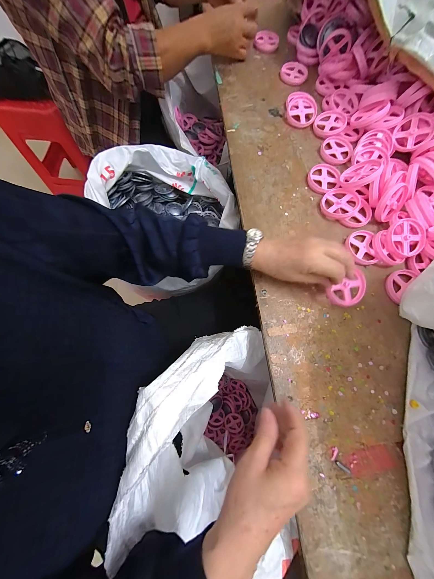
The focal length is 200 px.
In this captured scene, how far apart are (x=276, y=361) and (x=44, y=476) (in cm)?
28.0

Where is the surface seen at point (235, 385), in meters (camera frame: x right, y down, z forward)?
(0.072, 0.364, 0.730)

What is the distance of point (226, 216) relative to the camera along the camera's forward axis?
45.7 centimetres

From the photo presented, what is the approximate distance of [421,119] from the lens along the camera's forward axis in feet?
1.29

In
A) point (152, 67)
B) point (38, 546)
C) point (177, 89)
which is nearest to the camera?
point (38, 546)

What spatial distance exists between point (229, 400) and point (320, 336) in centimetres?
54.1

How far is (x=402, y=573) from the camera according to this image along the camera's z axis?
0.23 m

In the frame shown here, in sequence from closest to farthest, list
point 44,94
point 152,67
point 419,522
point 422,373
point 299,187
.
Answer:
point 419,522 → point 422,373 → point 299,187 → point 152,67 → point 44,94

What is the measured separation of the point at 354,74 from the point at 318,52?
0.11 meters

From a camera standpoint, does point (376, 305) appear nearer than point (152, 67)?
Yes

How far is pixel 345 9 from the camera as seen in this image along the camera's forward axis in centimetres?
50.3

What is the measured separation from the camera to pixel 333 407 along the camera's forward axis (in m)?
0.28

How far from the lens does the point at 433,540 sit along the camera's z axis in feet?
0.74

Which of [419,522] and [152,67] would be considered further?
[152,67]

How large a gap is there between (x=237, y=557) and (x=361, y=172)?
553 millimetres

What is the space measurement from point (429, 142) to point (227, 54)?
488mm

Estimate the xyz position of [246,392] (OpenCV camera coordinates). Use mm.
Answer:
(114, 392, 737)

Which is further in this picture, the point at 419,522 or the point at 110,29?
the point at 110,29

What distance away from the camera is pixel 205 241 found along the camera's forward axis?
30.2 centimetres

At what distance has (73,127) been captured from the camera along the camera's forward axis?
2.202ft

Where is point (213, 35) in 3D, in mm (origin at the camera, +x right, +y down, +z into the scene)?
(-7, -559, 457)

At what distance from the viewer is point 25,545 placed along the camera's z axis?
142mm

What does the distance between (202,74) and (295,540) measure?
3.944 ft
